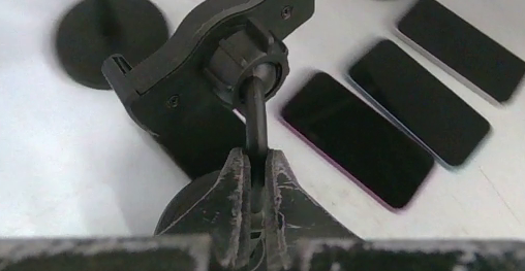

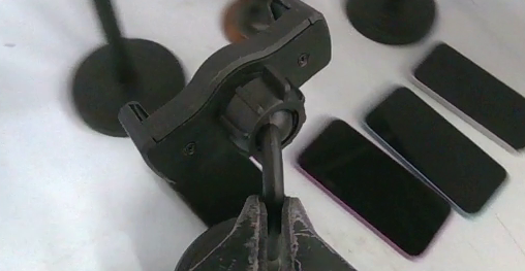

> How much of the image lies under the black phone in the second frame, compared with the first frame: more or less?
less
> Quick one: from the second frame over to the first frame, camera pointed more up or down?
down
